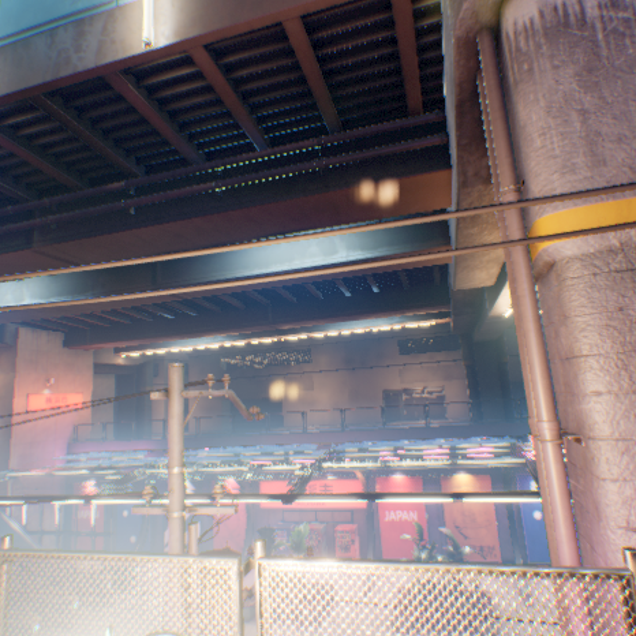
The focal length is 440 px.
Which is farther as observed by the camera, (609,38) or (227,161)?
(227,161)

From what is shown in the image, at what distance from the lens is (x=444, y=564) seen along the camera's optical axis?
9.31 feet

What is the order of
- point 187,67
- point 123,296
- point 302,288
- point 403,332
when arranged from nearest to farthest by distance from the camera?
1. point 123,296
2. point 187,67
3. point 302,288
4. point 403,332

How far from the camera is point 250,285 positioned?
17.7 metres

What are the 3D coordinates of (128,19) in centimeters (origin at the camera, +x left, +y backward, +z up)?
(335, -765, 530)

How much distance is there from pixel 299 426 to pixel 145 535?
22.1 meters

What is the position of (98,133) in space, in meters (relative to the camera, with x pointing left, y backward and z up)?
(4.96, -9.87, 4.20)

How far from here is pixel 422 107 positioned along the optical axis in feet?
31.0

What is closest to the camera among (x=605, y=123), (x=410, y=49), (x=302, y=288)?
(x=605, y=123)

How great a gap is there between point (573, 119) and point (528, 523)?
2366cm

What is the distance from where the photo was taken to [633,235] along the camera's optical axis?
14.0ft

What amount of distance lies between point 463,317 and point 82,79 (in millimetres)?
21023

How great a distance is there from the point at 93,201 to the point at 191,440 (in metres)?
20.7

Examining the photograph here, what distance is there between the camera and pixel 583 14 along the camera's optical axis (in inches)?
184

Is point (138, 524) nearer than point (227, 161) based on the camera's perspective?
No

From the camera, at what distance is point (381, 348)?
47.0m

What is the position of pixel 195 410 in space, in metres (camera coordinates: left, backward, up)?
(14.44, -52.36, -10.86)

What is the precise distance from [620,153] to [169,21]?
23.7 ft

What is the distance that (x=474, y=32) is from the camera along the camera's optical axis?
215 inches

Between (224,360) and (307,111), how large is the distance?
151 ft

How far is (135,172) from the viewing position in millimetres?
10904

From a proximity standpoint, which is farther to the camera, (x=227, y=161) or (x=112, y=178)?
(x=112, y=178)

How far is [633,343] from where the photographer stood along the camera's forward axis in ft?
13.7
